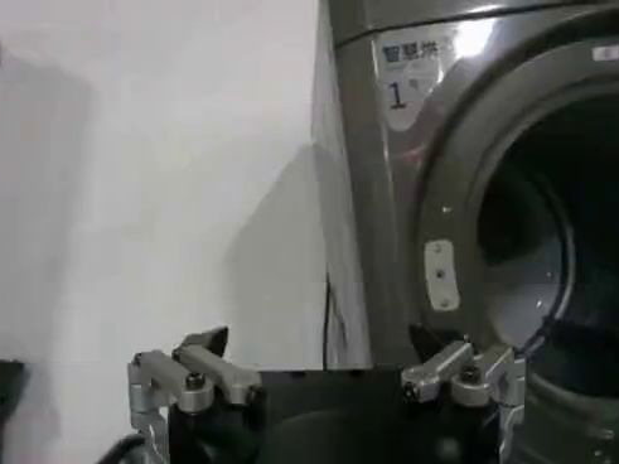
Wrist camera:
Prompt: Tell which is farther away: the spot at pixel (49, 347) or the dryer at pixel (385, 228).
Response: The spot at pixel (49, 347)

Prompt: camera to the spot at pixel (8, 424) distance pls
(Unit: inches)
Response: Approximately 49.3 inches

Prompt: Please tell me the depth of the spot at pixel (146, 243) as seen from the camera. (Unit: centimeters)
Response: Approximately 132.8 centimeters

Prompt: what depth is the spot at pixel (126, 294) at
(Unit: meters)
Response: Approximately 1.308 meters

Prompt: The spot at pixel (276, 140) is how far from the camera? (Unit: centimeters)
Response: Approximately 137.6 centimeters

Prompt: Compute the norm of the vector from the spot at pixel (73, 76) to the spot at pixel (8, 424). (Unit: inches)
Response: Approximately 44.6 inches

